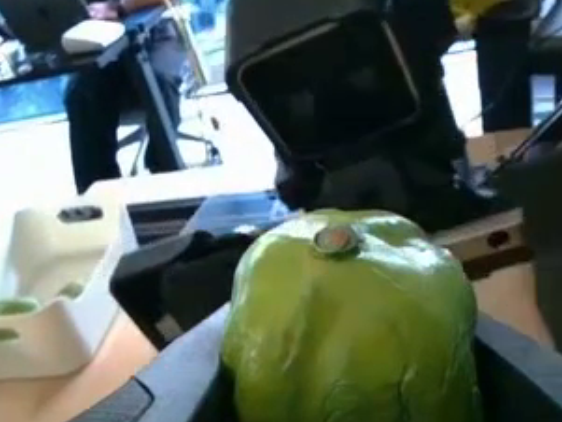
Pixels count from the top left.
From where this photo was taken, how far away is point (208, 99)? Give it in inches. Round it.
117 inches
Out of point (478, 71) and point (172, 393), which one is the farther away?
Point (478, 71)
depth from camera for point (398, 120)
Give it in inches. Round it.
7 inches
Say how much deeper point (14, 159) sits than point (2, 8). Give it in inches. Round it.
54 inches
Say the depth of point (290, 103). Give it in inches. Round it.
7 inches
